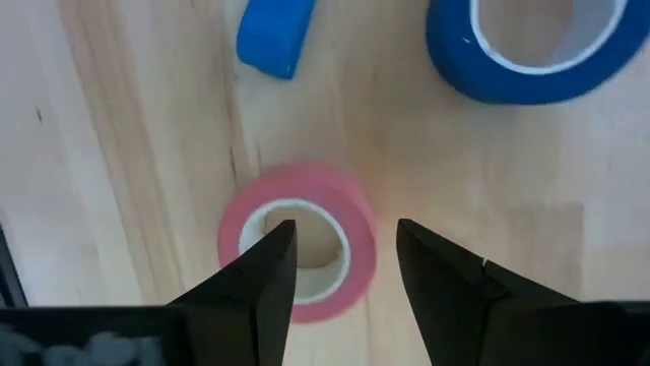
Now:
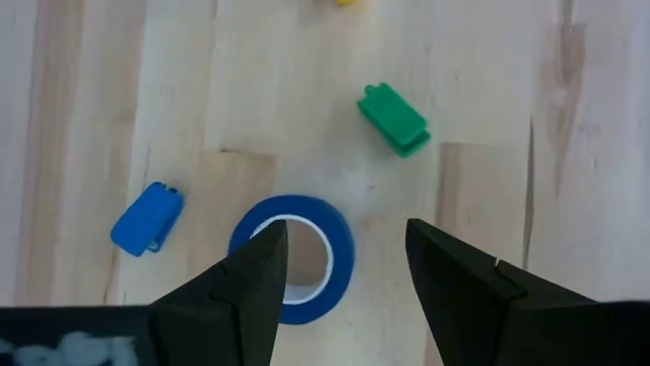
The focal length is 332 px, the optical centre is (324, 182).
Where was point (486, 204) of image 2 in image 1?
out of view
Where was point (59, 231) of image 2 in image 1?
[141, 86]
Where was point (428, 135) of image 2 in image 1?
out of view
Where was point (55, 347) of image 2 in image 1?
on the gripper
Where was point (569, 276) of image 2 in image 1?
out of view
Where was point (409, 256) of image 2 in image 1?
on the gripper
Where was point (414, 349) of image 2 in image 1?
out of view
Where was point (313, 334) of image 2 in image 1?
[547, 135]
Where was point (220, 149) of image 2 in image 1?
out of view
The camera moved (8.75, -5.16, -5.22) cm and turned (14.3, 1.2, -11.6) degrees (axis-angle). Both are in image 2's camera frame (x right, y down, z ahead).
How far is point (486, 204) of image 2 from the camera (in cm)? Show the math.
In image 1: out of view, so can't triangulate
Estimated depth ~ 16.8 cm
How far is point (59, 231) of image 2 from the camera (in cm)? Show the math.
In image 1: (141, 86)
Lens distortion: small
Corrected for the turn = (141, 86) rotated by (-14.3, -1.2, 11.6) degrees = (156, 137)
Shift in x = 156 - 59 = 97 px
Pixels from centre = 156 - 324 = -168 px
Depth = (focal length * move right - pixels from centre * move ahead) / shift = (332 * 8.75 - (-168) * (-5.22)) / 97 = (2905 - 876.96) / 97 = 2028.04 / 97 = 20.9 cm
